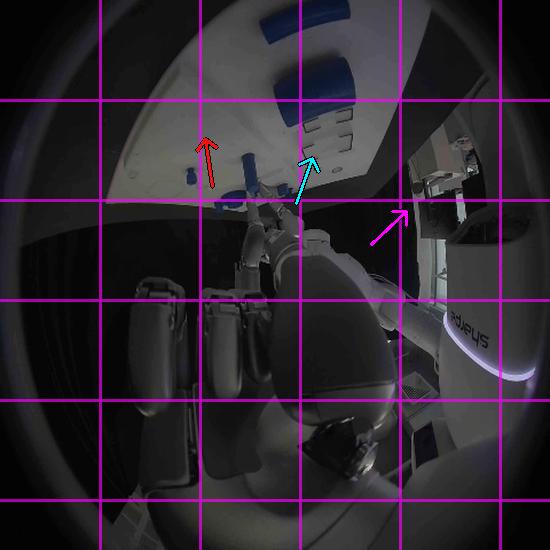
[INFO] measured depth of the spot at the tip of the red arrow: 12 cm.
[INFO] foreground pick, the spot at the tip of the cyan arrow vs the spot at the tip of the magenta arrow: The spot at the tip of the cyan arrow.
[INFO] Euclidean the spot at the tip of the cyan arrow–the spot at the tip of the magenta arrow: 152 cm.
